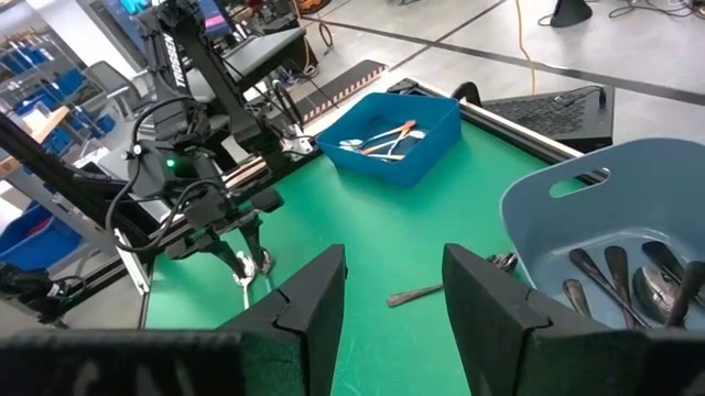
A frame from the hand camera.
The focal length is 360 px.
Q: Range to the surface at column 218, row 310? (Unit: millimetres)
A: 609 mm
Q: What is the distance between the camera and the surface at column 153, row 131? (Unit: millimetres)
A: 545 mm
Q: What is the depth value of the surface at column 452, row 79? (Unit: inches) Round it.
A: 107 in
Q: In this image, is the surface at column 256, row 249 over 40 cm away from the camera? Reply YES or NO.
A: YES
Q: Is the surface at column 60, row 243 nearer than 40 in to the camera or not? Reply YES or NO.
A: NO
